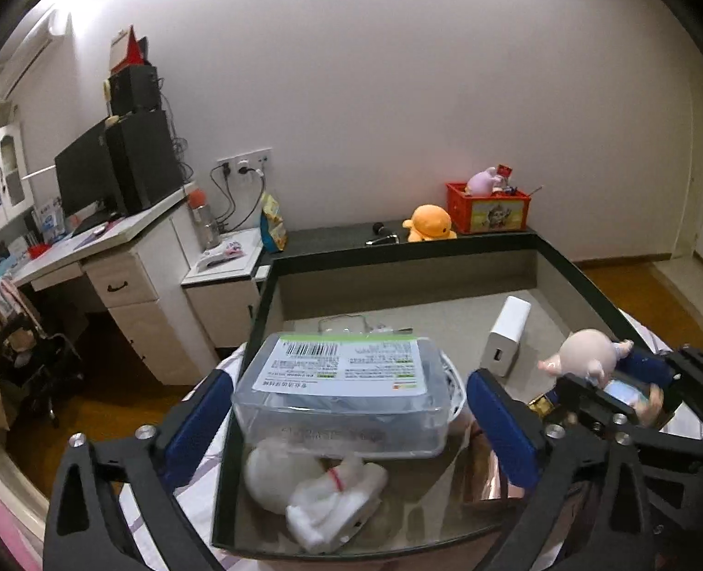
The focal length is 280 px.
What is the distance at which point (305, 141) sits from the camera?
1036 millimetres

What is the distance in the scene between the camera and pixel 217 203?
1.135m

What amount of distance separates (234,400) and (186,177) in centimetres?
129.1

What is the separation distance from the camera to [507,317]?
0.183m

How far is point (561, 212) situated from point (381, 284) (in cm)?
157.4

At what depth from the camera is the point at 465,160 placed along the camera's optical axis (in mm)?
1103

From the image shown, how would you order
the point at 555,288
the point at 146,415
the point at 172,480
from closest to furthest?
the point at 172,480
the point at 555,288
the point at 146,415

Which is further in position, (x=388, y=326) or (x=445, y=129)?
(x=445, y=129)

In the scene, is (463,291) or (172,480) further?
(463,291)

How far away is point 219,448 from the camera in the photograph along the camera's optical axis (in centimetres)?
16.1

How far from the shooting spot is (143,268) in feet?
2.360

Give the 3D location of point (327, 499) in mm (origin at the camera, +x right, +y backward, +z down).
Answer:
(-10, -97, 92)

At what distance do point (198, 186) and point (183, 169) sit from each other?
0.373 ft

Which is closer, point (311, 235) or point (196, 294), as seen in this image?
point (196, 294)

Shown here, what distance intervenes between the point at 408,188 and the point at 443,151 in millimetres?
234

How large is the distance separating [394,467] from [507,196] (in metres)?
1.170

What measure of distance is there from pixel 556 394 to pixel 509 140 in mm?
1339

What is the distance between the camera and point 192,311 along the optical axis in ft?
3.255

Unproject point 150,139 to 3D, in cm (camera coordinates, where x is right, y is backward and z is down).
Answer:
(-75.2, -76.1, -55.6)

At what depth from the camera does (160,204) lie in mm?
819

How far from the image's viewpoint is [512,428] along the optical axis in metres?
0.068

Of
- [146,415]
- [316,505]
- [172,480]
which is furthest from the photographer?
[146,415]

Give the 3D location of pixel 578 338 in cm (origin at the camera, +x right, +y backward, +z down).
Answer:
(12.2, -11.5, 2.8)
